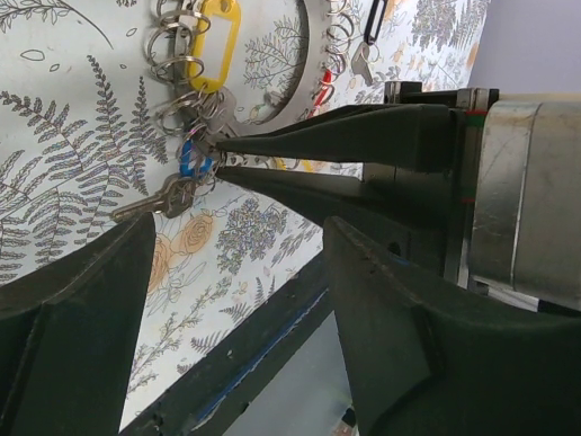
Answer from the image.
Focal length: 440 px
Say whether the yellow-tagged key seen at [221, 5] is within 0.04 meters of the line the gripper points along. yes
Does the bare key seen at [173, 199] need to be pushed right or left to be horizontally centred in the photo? right
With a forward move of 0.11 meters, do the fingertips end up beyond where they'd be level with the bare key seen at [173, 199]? yes
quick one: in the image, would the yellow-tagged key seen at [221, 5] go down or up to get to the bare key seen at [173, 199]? down
